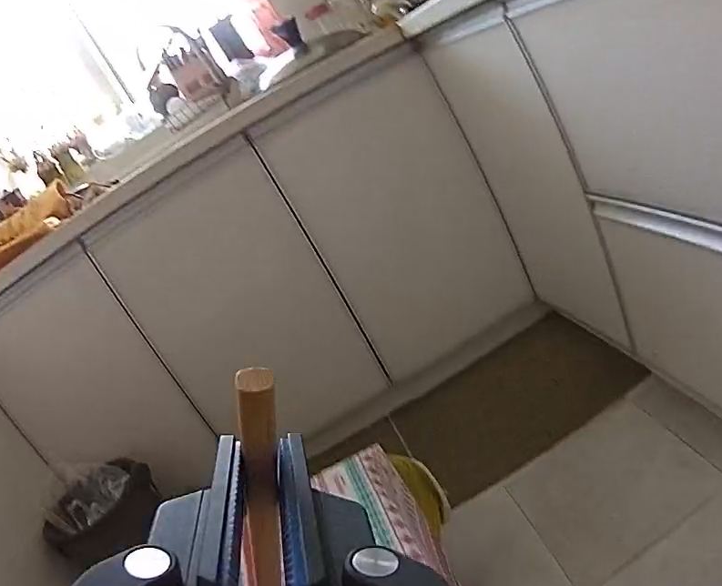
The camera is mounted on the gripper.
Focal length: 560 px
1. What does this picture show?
A gripper holds a wooden stick in a kitchen with pale cabinets, a cluttered countertop and a tiled floor with a brown mat.
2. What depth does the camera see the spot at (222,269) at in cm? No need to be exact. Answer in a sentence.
The camera is 110 cm from the spot at (222,269).
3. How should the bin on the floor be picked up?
By its rim, keeping it upright.
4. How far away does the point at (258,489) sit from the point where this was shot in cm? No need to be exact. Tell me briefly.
Around 11 cm.
